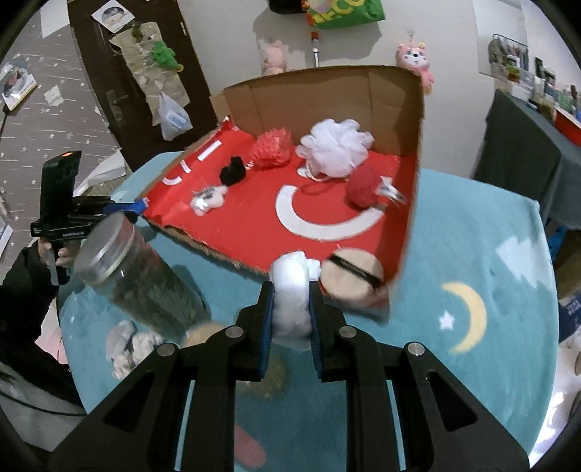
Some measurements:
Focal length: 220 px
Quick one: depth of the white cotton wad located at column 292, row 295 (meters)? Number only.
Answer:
0.106
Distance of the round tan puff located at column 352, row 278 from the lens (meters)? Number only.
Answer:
0.175
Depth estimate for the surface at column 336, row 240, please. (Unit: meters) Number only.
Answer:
0.223
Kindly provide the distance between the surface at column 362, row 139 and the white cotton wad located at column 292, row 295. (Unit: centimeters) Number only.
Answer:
24.3
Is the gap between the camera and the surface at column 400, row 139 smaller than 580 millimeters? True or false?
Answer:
true
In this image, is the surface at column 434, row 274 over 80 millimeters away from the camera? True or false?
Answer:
true
